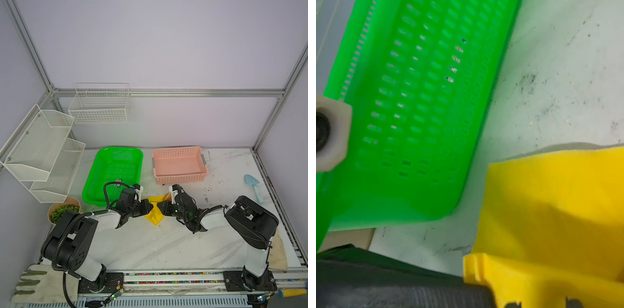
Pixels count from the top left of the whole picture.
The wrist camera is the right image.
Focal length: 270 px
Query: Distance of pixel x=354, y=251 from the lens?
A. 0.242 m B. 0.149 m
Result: B
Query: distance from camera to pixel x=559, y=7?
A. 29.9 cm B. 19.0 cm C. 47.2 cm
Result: B
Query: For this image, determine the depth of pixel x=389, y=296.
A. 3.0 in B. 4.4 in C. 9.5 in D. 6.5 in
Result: B
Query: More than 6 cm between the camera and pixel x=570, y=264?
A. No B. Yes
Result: B
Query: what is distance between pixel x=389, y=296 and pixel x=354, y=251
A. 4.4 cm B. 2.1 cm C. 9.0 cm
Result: A
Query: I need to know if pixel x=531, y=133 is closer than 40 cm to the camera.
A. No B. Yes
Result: B
